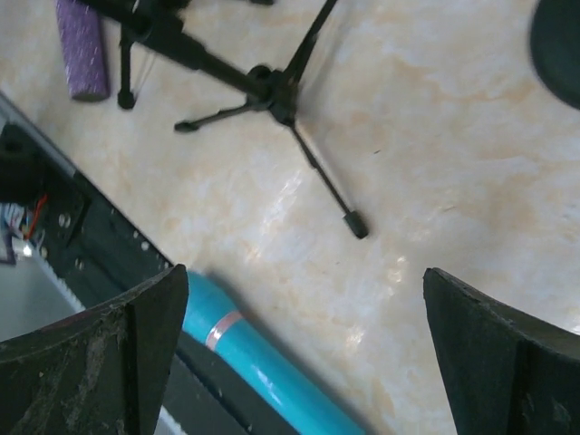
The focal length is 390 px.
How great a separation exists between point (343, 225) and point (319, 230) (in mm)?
21

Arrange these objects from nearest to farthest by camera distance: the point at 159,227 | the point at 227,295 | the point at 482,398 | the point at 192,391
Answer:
the point at 482,398, the point at 227,295, the point at 192,391, the point at 159,227

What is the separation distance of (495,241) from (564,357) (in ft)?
0.682

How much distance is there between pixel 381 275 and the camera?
291 millimetres

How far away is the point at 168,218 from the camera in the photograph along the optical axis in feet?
1.316

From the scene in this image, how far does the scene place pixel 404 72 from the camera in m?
0.286

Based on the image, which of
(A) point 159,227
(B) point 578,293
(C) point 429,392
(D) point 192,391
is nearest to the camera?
(B) point 578,293

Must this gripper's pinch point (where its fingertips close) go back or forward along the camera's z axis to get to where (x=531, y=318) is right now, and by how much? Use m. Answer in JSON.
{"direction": "back", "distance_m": 0.057}

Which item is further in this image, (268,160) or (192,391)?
(192,391)

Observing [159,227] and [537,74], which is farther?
[159,227]

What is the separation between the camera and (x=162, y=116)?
0.408 m

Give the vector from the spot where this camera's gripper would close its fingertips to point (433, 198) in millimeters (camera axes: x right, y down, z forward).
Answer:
(97, -35, 125)

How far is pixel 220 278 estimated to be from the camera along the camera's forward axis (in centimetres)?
36.7

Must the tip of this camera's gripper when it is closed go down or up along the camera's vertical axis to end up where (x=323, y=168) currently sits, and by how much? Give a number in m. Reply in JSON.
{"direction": "up", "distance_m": 0.062}

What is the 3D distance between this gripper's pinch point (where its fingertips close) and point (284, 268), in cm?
18.6

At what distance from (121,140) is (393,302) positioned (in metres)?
0.335

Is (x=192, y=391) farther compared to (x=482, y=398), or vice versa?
(x=192, y=391)

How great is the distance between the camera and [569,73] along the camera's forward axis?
0.223m

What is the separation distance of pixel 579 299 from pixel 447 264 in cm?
8.1

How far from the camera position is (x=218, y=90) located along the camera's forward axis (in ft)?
1.223

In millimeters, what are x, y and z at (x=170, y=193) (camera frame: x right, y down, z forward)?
(-118, -24, 400)

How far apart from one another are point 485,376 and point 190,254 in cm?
32.5

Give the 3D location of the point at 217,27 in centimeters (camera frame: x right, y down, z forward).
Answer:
(-6.9, -18.0, 37.6)

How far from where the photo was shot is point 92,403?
8.5 cm

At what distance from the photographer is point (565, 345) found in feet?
0.239

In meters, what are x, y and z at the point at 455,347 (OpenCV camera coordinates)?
(0.049, 0.038, 0.112)

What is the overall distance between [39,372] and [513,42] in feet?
0.986
